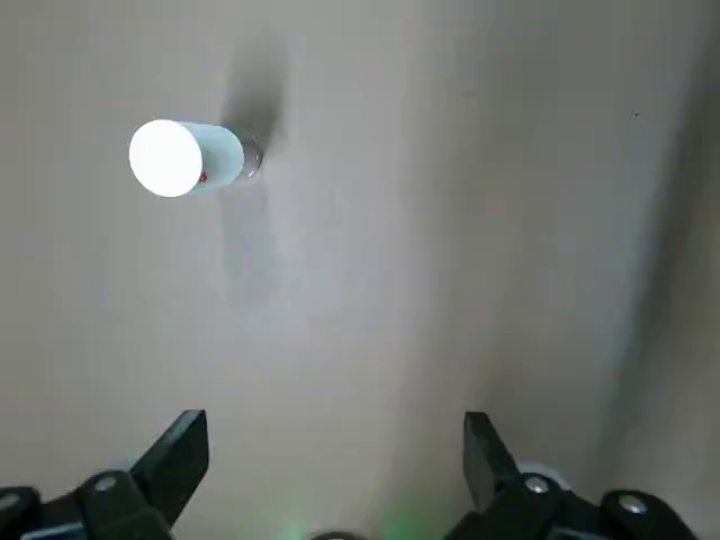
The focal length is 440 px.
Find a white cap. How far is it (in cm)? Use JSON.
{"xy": [165, 156], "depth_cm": 34.4}
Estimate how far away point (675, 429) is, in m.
0.596
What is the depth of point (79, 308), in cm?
57.8
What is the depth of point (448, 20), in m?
0.466
